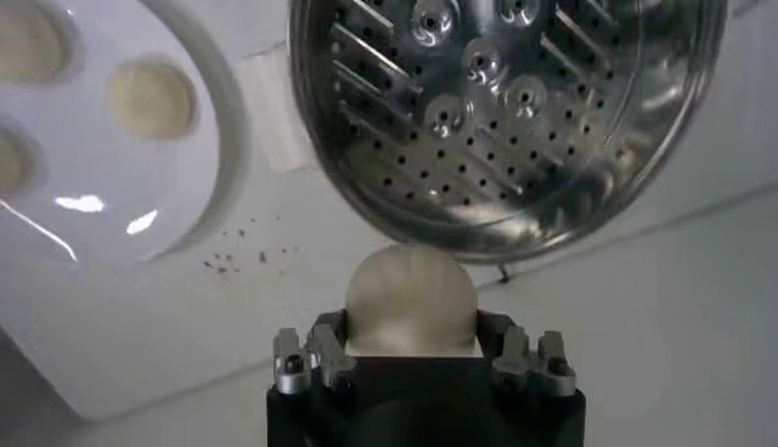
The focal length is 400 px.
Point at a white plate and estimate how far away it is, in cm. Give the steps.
Position in the image: (114, 197)
Edges: (11, 131), (218, 131)
Size in pixels = 218 - 11 = 207 px
True size ≈ 21.9 cm
Distance from the camera = focal length * true size / size in pixels = 400 * 21.9 / 207 = 42.3 cm
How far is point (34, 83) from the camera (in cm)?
41.2
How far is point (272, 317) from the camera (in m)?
0.547
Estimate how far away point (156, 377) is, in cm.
56.1
